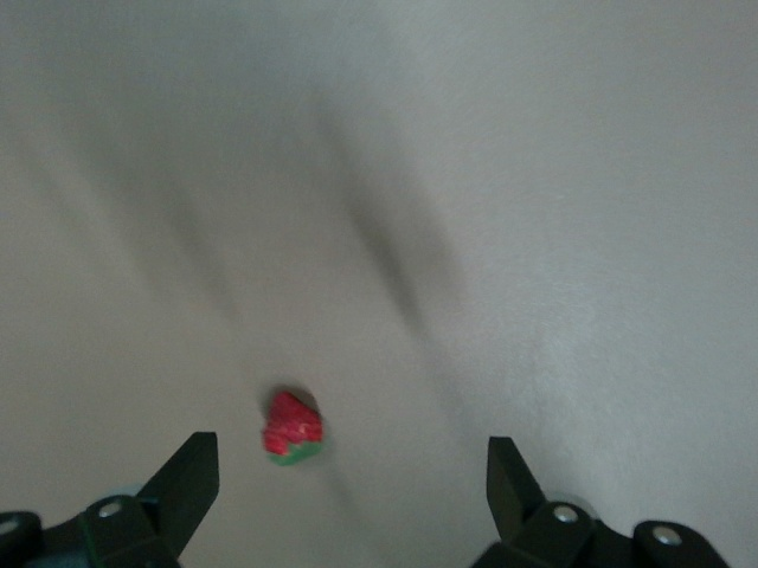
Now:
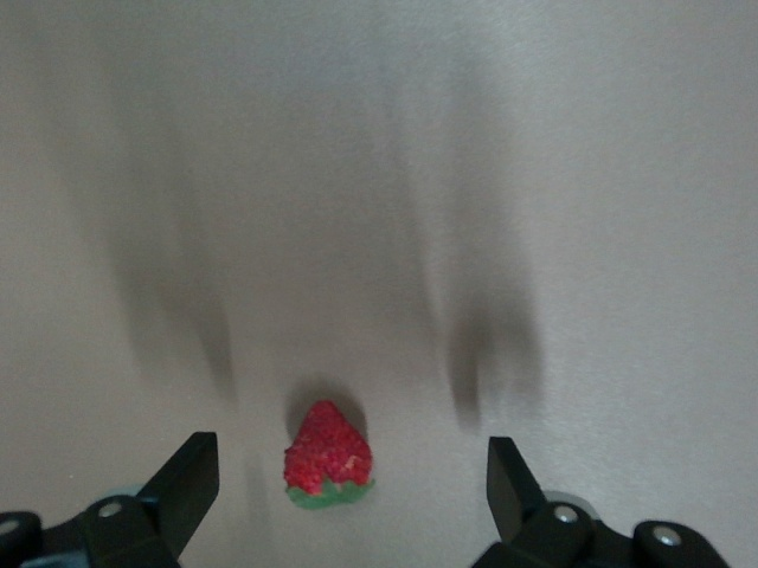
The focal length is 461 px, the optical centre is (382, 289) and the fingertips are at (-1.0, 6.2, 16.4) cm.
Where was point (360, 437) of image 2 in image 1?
[309, 409]
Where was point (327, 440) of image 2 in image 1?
[284, 418]
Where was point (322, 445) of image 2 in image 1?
[281, 422]
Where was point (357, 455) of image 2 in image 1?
[306, 422]
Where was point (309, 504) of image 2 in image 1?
[284, 460]
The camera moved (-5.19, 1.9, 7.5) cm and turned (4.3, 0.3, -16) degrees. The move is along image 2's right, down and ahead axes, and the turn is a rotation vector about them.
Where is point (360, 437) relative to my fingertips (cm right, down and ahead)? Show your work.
Same point in image 1: (309, 409)
Lens distortion: small
With the camera's turn undone = (309, 409) rotated by (-4.3, -0.3, 16) degrees = (269, 421)
Parallax in x = 269 − 360 = -91 px
Pixels from centre = 269 − 382 = -113 px
Depth = (focal length × move right − pixels from centre × move ahead) / parallax = (461 × (-5.19) − (-113) × 7.5) / (-91) = (-2392.59 − (-847.5)) / (-91) = -1545.09 / (-91) = 17.0 cm
Right of the camera = (x − centre x) × depth / focal length = (360 − 382) × 17.0 / 461 = -0.8 cm
Down from the camera = (y − centre y) × depth / focal length = (437 − 289) × 17.0 / 461 = 5.5 cm
From the fingertips = (right, down, depth) − fingertips = (-0.8, 5.5, 17.0) − (-1.0, 6.2, 16.4) = (0.2, -0.7, 0.6) cm
If I closed now, would that point be between the fingertips? maybe
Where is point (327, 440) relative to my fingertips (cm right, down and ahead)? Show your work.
Same point in image 1: (284, 418)
Lens distortion: small
With the camera's turn undone = (284, 418) rotated by (-4.3, -0.3, 16) degrees = (242, 422)
Parallax in x = 242 − 327 = -85 px
Pixels from centre = 242 − 382 = -140 px
Depth = (focal length × move right − pixels from centre × move ahead) / parallax = (461 × (-5.19) − (-140) × 7.5) / (-85) = (-2392.59 − (-1050)) / (-85) = -1342.59 / (-85) = 15.8 cm
Right of the camera = (x − centre x) × depth / focal length = (327 − 382) × 15.8 / 461 = -1.9 cm
Down from the camera = (y − centre y) × depth / focal length = (440 − 289) × 15.8 / 461 = 5.2 cm
From the fingertips = (right, down, depth) − fingertips = (-1.9, 5.2, 15.8) − (-1.0, 6.2, 16.4) = (-0.9, -1.0, -0.6) cm
If I closed now, would that point be between the fingertips? maybe
